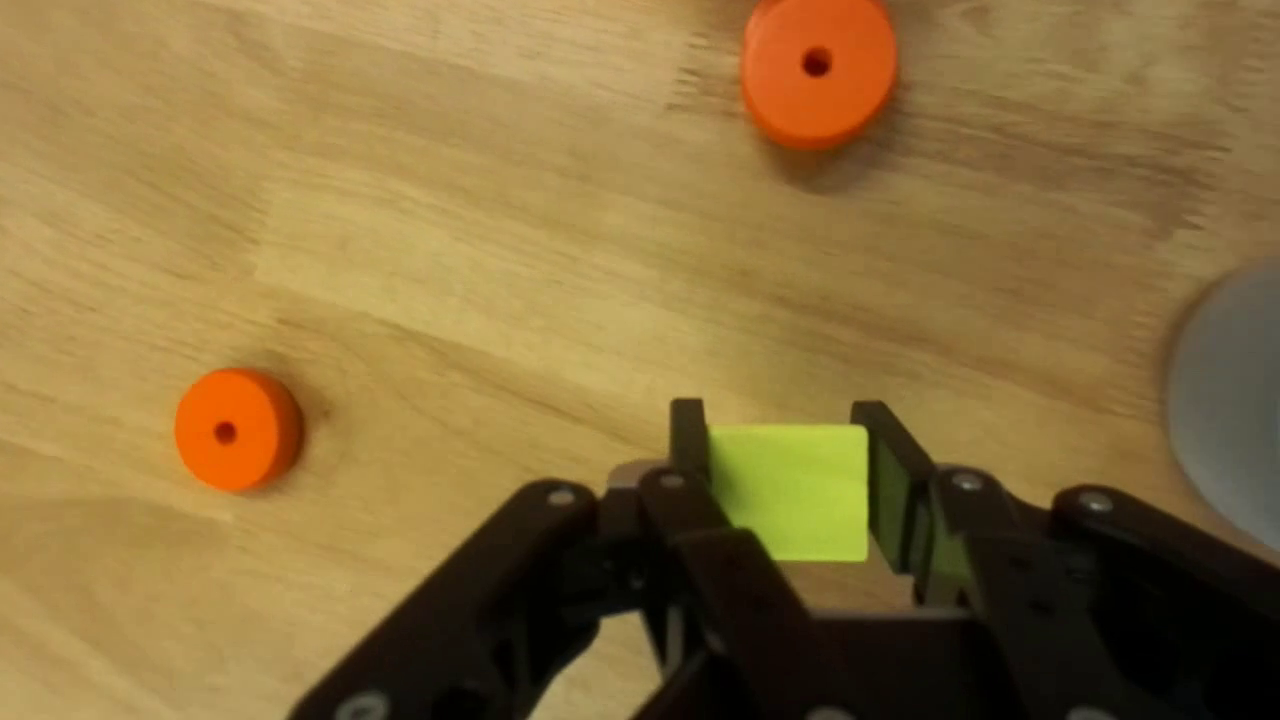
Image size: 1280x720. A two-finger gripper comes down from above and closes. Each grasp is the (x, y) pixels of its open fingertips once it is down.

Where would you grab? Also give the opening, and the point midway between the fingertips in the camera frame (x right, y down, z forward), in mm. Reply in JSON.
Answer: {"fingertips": [[230, 333], [265, 521]], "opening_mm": 58, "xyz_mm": [-120, 19, 222]}

